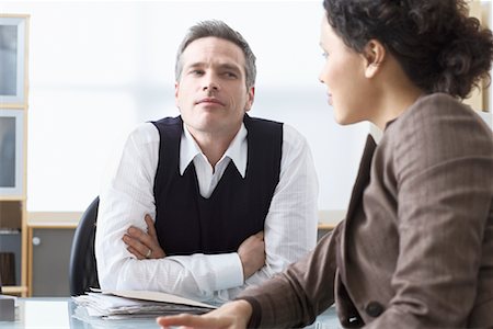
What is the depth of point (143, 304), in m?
2.219
